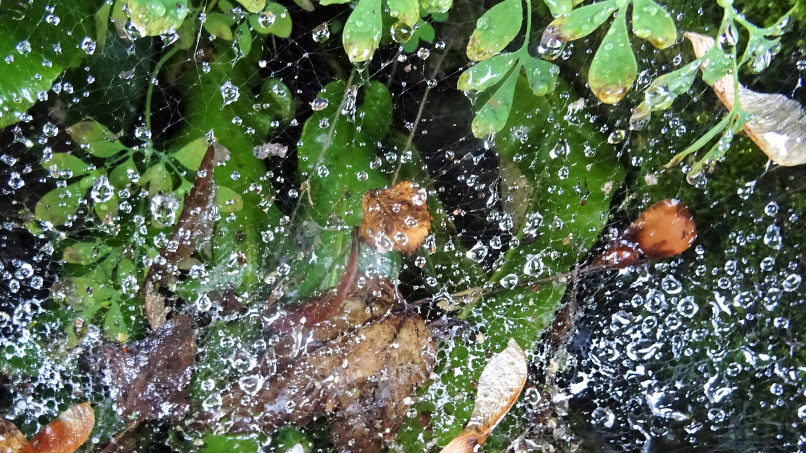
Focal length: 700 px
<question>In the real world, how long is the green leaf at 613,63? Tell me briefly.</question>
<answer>Roughly 0.013 m at its longest.</answer>
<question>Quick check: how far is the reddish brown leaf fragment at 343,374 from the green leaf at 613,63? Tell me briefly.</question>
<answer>0.066 m or so.</answer>
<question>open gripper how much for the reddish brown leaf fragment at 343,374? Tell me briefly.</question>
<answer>I'd estimate 0.025 m.</answer>
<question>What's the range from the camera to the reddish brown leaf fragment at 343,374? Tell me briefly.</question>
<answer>The depth is 0.125 m.</answer>
